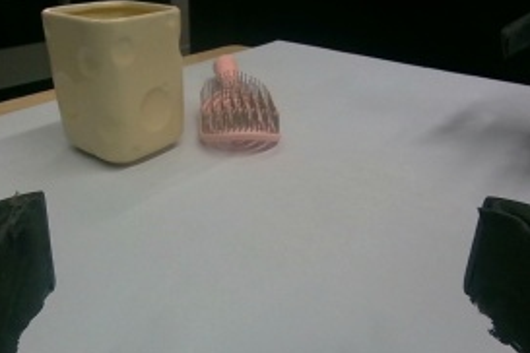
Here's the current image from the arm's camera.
Seen from the camera, the cup at pixel (117, 78) lies at a depth of 29.2 centimeters.
The true width of the cup at pixel (117, 78) is 9.7 centimeters.
